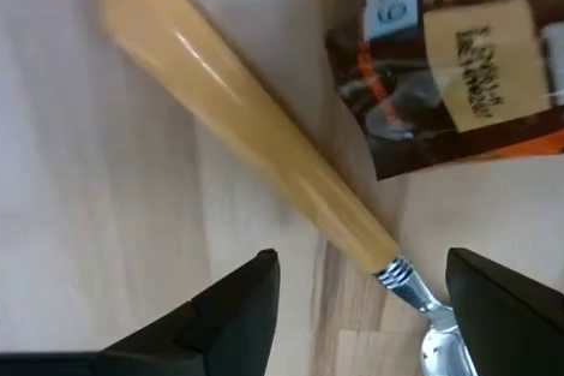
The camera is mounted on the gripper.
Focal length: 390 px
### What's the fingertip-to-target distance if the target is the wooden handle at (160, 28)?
3.2 in

